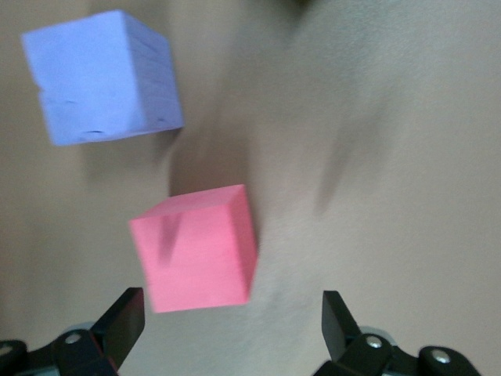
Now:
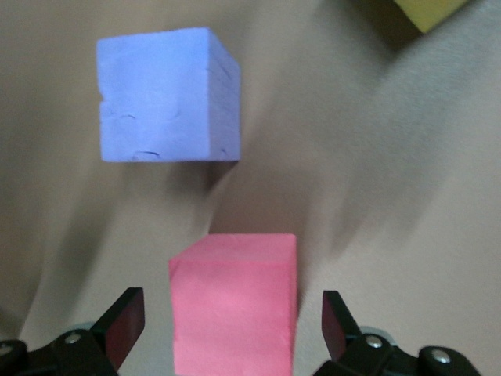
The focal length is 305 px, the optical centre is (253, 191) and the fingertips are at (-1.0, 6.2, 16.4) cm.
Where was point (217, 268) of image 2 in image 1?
[174, 221]
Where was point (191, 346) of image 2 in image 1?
[164, 287]
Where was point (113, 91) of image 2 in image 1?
[48, 81]
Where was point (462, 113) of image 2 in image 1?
[373, 50]
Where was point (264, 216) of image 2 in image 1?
[214, 172]
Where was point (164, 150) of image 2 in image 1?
[106, 127]
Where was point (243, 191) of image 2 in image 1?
[192, 153]
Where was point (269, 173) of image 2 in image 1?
[212, 133]
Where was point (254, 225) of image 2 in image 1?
[207, 181]
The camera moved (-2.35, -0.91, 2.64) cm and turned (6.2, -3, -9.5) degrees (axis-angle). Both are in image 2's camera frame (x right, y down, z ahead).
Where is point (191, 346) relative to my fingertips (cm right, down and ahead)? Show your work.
Match in image 1: (164, 287)
Lens distortion: small
Without the rotation = (164, 287) rotated by (-6.2, 3, 9.5) degrees = (160, 307)
Shift in y = 307 - 346 = -39 px
Pixels from centre = 307 - 191 = 116 px
Depth = (focal length × move down - pixels from centre × move ahead) / shift = (305 × (-0.91) - 116 × 2.64) / (-39) = (-277.55 - 306.24) / (-39) = -583.79 / (-39) = 15.0 cm
Right of the camera = (x - centre x) × depth / focal length = (191 - 253) × 15.0 / 305 = -3.0 cm
Down from the camera = (y - centre y) × depth / focal length = (346 - 191) × 15.0 / 305 = 7.6 cm
From the fingertips = (right, down, depth) - fingertips = (-3.0, 7.6, 15.0) - (-1.0, 6.2, 16.4) = (-2.0, 1.4, -1.4) cm
Between the fingers? maybe
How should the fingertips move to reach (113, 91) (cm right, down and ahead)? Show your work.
Match in image 1: (48, 81)
Lens distortion: small
Without the rotation = (48, 81) rotated by (-6.2, 3, 9.5) degrees = (94, 91)
Shift in x = 94 - 113 = -19 px
Pixels from centre = 94 - 253 = -159 px
Depth = (focal length × move right - pixels from centre × move ahead) / shift = (305 × (-2.35) - (-159) × 2.64) / (-19) = (-716.75 - (-419.76)) / (-19) = -296.99 / (-19) = 15.6 cm
Right of the camera = (x - centre x) × depth / focal length = (113 - 253) × 15.6 / 305 = -7.2 cm
Down from the camera = (y - centre y) × depth / focal length = (91 - 191) × 15.6 / 305 = -5.1 cm
From the fingertips = (right, down, depth) - fingertips = (-7.2, -5.1, 15.6) - (-1.0, 6.2, 16.4) = (-6.2, -11.3, -0.8) cm
Between the fingers? no
